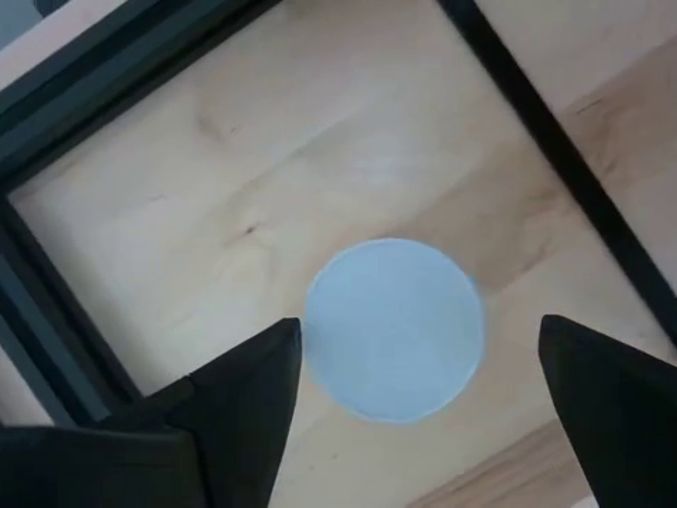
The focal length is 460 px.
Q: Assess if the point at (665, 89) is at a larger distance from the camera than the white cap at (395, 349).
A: Yes.
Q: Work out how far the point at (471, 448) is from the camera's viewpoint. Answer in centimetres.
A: About 17.0 cm.
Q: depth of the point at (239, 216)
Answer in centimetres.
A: About 17.8 cm.
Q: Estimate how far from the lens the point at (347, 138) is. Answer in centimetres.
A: About 17.3 cm.
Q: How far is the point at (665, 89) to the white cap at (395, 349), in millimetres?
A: About 146 mm.
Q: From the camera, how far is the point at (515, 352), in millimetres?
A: About 167 mm.
